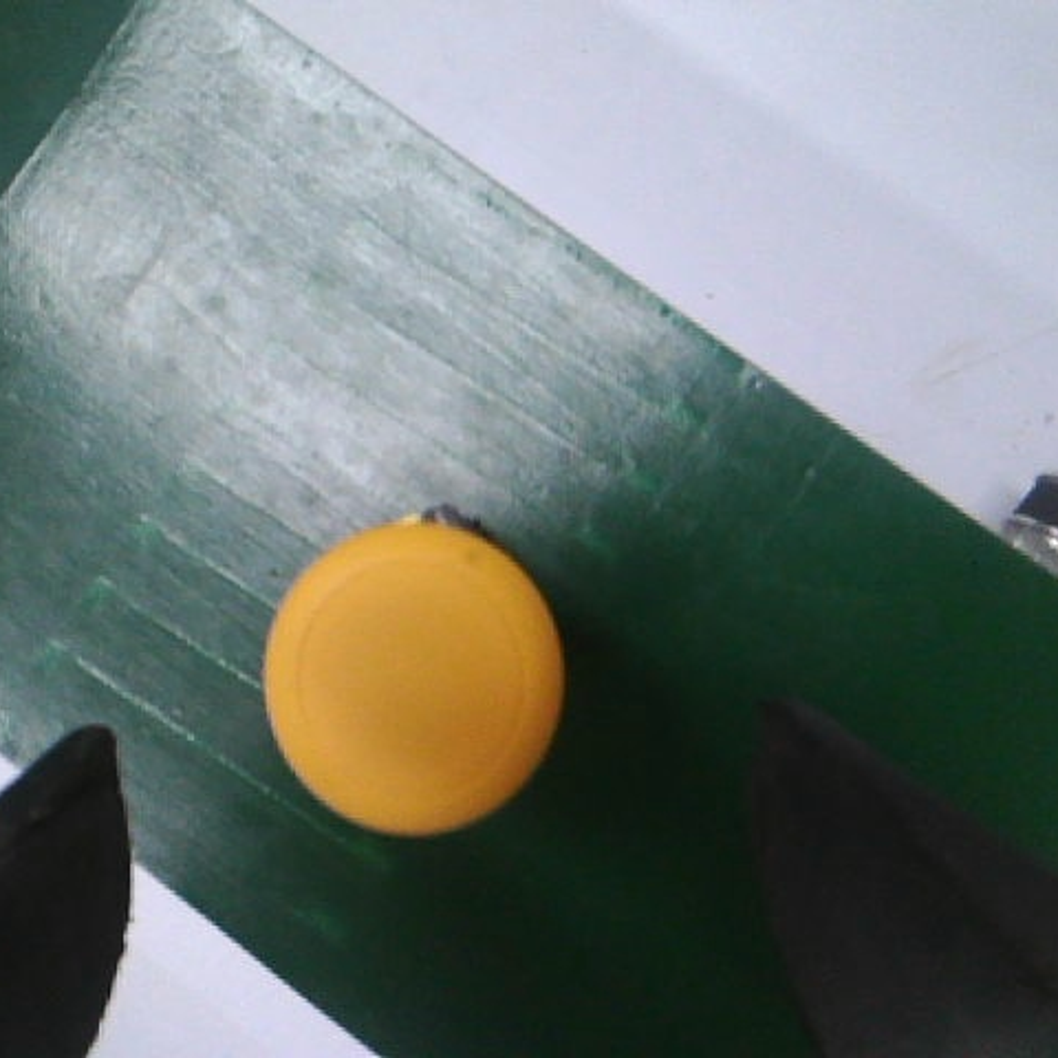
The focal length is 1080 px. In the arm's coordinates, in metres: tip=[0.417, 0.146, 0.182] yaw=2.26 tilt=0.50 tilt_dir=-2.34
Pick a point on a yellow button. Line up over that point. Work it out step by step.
Yellow button: pixel (413, 671)
Spot straight below the gripper: (460, 770)
Gap right in the image ≈ -0.006 m
Gap up in the image ≈ 0.014 m
Image right, in the arm's axes = (cos(yaw), sin(yaw)) = (cos(2.26), sin(2.26)) = (-0.636, 0.772)
Image up, in the arm's axes = (-sin(yaw), cos(yaw)) = (-0.772, -0.636)
Move = gap right * image right + gap up * image up = -0.006 * (-0.636, 0.772) + 0.014 * (-0.772, -0.636) = (-0.007, -0.014) m
Target = tip + move = (0.417, 0.146) + (-0.007, -0.014) = (0.410, 0.132) m
Distance to move = sqrt((-0.007)^2 + (-0.014)^2) = 0.016 m
Lined up already (within 0.02 m)? 0.016 < 0.02, so yes
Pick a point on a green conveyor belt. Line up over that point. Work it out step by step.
Green conveyor belt: pixel (117, 309)
Spot straight below the gripper: (460, 770)
Gap right in the image ≈ -0.063 m
Gap up in the image ≈ 0.082 m
Image right, in the arm's axes = (cos(yaw), sin(yaw)) = (cos(2.26), sin(2.26)) = (-0.636, 0.772)
Image up, in the arm's axes = (-sin(yaw), cos(yaw)) = (-0.772, -0.636)
Move = gap right * image right + gap up * image up = -0.063 * (-0.636, 0.772) + 0.082 * (-0.772, -0.636) = (-0.023, -0.101) m
Target = tip + move = (0.417, 0.146) + (-0.023, -0.101) = (0.394, 0.045) m
Distance to move = sqrt((-0.023)^2 + (-0.101)^2) = 0.104 m
Lined up already (within 0.02 m)? 0.104 >= 0.02, so no
